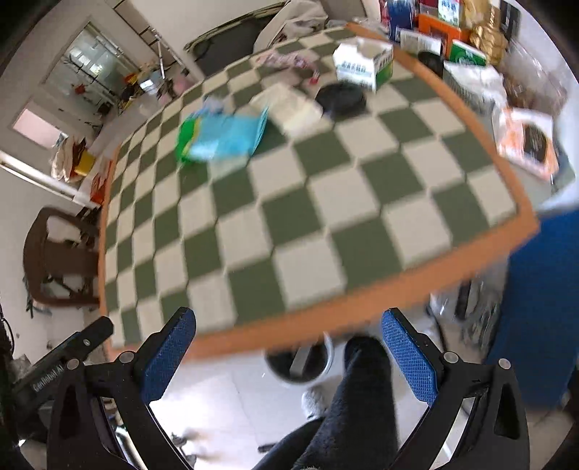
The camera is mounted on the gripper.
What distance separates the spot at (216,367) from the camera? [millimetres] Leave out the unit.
1051
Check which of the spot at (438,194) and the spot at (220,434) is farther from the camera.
spot at (220,434)
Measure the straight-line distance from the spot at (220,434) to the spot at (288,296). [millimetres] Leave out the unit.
1311
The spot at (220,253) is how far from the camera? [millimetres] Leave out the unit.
332
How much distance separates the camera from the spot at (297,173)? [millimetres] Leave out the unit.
324
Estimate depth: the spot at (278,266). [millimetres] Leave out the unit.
301
